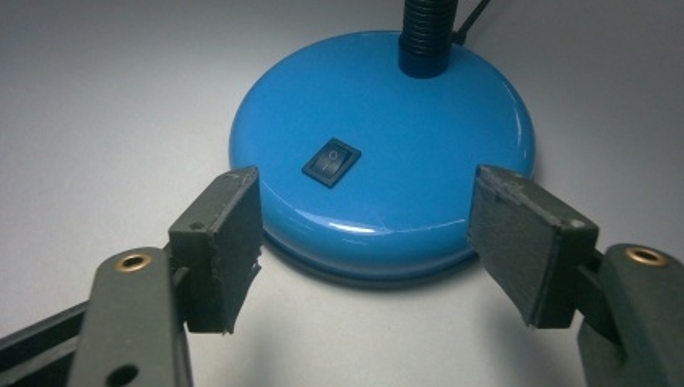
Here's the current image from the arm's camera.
**Question:** What depth would a depth sensor at the camera report for the black rocker switch? Give it in centimeters.
**Answer:** 14.2

**Question:** Can u tell how long the black rocker switch is
Give it in centimeters.
**Answer:** 2.1

